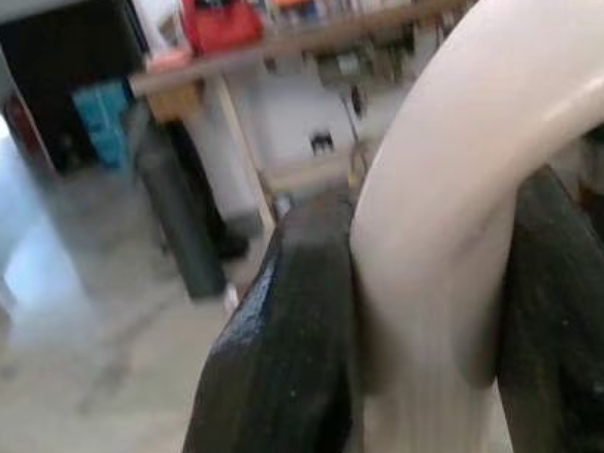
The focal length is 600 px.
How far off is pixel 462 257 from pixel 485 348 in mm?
19

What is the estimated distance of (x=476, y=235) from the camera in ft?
0.21

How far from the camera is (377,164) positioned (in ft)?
0.23

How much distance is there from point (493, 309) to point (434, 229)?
17 millimetres

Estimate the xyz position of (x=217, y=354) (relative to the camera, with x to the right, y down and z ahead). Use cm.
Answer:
(-0.9, 1.4, 6.5)

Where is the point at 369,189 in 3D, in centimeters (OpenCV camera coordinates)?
(0.8, -0.5, 7.1)

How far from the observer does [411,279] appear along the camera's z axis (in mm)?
67

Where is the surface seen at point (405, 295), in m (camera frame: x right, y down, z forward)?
(0.012, 0.008, 0.069)

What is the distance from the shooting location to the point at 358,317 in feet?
0.24

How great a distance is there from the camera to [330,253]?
70 mm

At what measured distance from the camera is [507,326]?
70mm

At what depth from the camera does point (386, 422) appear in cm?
8.8

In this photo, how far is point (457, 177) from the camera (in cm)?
6.0

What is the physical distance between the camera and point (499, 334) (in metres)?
0.07
